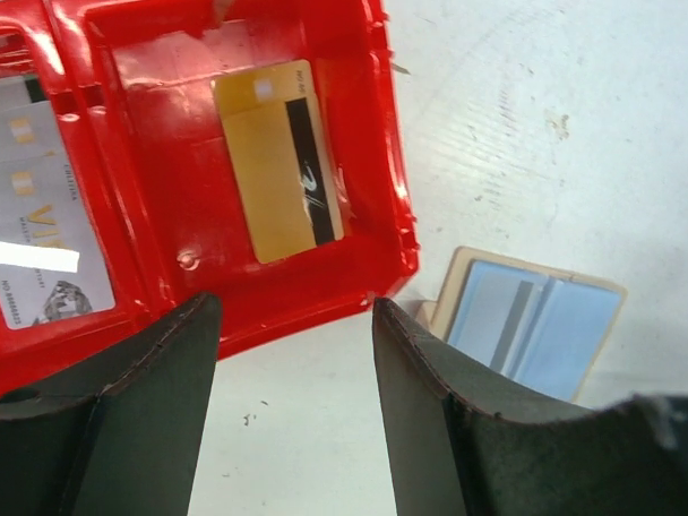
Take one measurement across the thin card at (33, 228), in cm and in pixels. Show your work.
Physical span ≈ 8.4 cm
Edges: (12, 162), (63, 318)
Span in pixels = sqrt((63 - 12)^2 + (318 - 162)^2) = 164 px
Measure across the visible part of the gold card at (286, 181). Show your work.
Physical span ≈ 10.4 cm
Edges: (259, 70), (304, 251)
Span in pixels = sqrt((304 - 259)^2 + (251 - 70)^2) = 187 px
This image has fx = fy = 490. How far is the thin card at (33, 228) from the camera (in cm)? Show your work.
Distance = focal length * physical span / span in pixels = 490 * 8.4 / 164 = 25.1 cm
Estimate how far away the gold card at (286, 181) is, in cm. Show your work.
Distance = focal length * physical span / span in pixels = 490 * 10.4 / 187 = 27.3 cm
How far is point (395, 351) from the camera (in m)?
0.107
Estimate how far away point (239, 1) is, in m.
0.183
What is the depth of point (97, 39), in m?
0.171
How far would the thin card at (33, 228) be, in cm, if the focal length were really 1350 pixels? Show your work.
Distance = focal length * physical span / span in pixels = 1350 * 8.4 / 164 = 69.1 cm
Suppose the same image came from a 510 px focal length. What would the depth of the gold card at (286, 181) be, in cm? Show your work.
Distance = focal length * physical span / span in pixels = 510 * 10.4 / 187 = 28.4 cm
